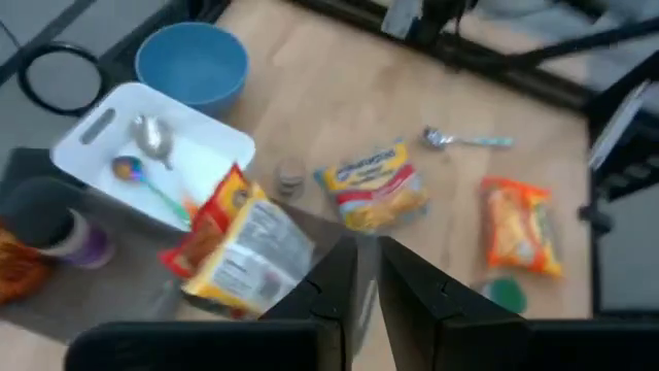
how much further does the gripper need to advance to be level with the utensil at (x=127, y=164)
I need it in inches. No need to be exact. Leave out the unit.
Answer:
13
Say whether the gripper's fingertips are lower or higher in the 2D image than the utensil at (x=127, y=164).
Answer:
lower
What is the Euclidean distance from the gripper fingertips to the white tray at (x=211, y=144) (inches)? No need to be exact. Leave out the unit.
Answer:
16
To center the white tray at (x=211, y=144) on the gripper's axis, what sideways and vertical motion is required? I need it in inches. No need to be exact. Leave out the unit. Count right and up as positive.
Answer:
(-7, -2)
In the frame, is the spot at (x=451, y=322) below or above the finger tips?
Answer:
below
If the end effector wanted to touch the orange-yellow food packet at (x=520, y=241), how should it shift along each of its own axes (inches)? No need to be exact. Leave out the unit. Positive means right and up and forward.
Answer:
(10, -7, 12)
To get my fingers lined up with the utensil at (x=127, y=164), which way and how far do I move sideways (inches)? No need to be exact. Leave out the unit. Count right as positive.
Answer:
-11
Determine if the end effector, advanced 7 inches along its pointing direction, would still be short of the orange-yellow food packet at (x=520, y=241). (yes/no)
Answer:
yes
